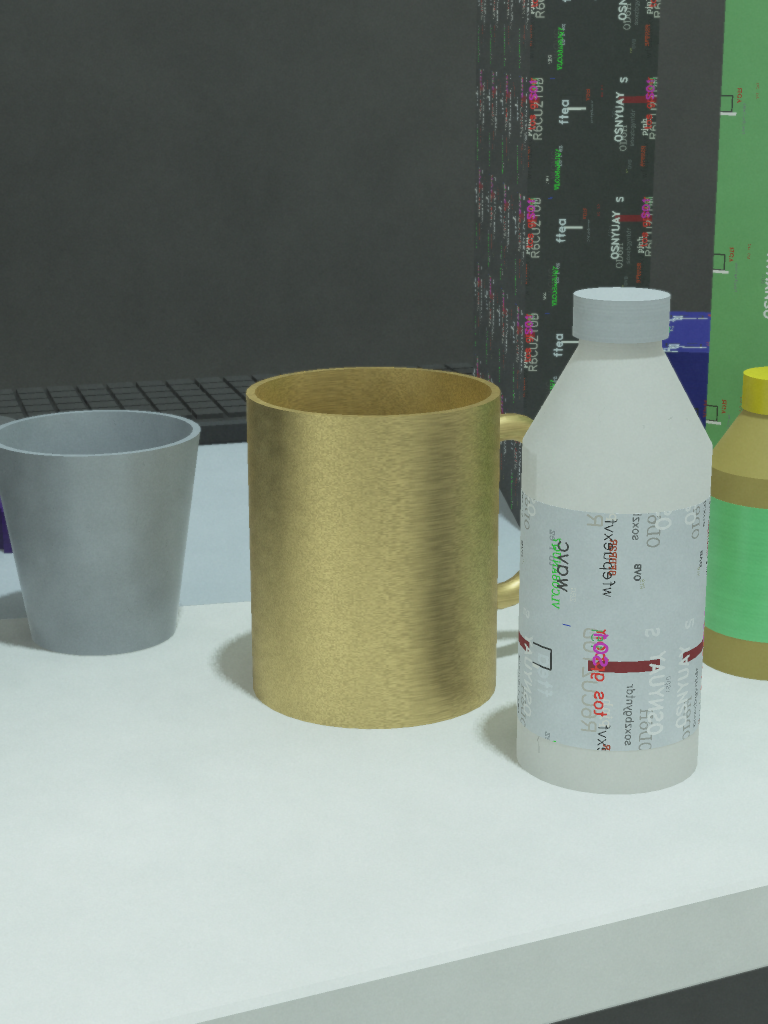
Which is nearest the camera out of the bottle at (613, 559) and the spot at (31, 255)? Return JSON.
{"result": "bottle at (613, 559)"}
Give me the range from the camera to the cup at (99, 524). Give it in mm. Return JSON.
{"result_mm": 665}
Which lies at a shorter distance from the camera: the mug at (376, 543) or the spot at (243, 898)? Return JSON.
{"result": "spot at (243, 898)"}
The spot at (661, 563) to the mug at (376, 543), how far (mm)? Return JSON.
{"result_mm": 103}
